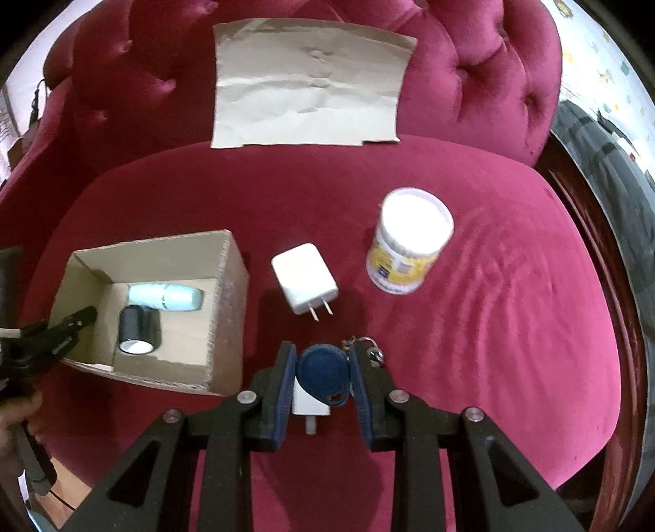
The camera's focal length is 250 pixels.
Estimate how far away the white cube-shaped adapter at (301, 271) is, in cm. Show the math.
Actual size ≈ 5.5 cm
Edges: (291, 249), (318, 307)
Size in the image = sqrt((318 - 291)^2 + (307 - 249)^2) = 64 px
Distance = focal length * actual size / size in the image = 250 * 5.5 / 64 = 21.5 cm
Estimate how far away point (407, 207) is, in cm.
17.7
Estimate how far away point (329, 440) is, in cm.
17.0
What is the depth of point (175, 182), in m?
0.31
